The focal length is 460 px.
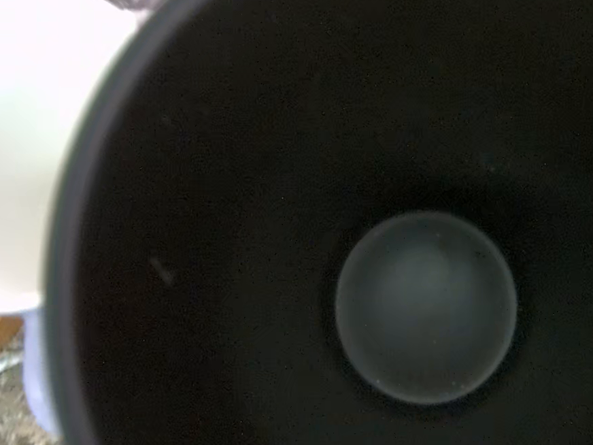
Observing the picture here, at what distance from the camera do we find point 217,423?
7.9cm

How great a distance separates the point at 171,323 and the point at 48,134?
13.6 centimetres

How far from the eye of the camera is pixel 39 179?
0.188m

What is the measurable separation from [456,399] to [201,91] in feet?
0.349

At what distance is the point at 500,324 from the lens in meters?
0.130

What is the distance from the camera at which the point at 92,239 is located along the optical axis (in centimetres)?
6.3

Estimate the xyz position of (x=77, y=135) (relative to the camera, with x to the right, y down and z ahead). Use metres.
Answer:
(-0.024, -0.009, 0.062)

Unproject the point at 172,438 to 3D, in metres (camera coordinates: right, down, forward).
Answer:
(-0.017, 0.028, 0.068)

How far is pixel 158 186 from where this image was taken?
0.073m

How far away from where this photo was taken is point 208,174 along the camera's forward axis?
0.266ft

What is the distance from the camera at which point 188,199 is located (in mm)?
79

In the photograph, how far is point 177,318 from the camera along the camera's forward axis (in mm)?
80

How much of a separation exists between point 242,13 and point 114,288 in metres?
0.037

